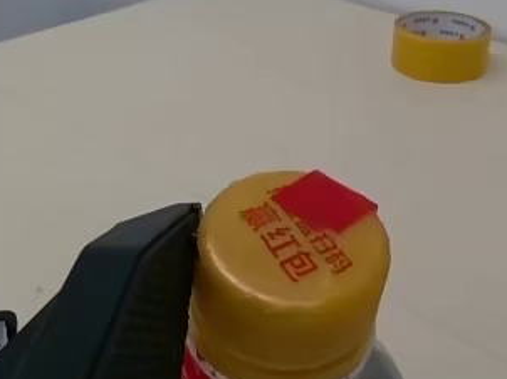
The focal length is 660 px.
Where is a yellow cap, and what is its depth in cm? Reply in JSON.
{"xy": [286, 295], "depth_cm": 8.8}
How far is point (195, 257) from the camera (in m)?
0.09
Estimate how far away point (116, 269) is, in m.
0.07
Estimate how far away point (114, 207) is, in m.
0.38
